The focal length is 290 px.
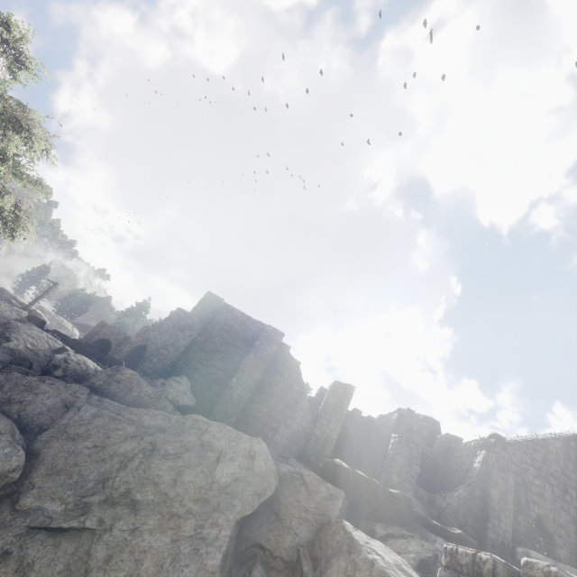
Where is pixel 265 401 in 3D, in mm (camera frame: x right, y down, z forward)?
(-1315, 6471, 16500)

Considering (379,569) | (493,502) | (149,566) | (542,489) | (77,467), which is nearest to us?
(379,569)

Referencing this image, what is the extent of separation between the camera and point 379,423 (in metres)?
21.5

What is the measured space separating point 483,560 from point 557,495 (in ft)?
63.8

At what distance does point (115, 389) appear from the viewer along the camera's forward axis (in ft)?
43.9

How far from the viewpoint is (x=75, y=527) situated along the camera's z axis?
803cm

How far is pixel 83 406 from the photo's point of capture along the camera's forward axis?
11562 mm

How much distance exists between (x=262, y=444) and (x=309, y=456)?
5.19m

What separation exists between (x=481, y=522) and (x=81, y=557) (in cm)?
1816

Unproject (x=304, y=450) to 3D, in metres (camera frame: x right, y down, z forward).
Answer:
(0.85, 8.76, 15.62)

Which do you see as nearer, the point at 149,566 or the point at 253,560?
the point at 149,566

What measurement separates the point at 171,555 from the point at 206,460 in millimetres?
2818

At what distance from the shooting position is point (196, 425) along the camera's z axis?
460 inches

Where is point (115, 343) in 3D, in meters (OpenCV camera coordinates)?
(-20.20, 6.38, 33.75)

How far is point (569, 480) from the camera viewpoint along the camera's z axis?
17141 millimetres

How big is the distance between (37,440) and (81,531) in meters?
3.88

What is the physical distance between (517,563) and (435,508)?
3.54 meters

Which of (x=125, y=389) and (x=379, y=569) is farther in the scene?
(x=125, y=389)

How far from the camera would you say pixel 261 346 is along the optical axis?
58.9 ft

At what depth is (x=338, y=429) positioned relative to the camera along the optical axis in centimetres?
1616

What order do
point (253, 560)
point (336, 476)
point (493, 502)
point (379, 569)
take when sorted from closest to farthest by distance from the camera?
point (379, 569) → point (253, 560) → point (336, 476) → point (493, 502)

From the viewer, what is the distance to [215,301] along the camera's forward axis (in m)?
19.2

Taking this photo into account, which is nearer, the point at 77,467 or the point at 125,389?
the point at 77,467
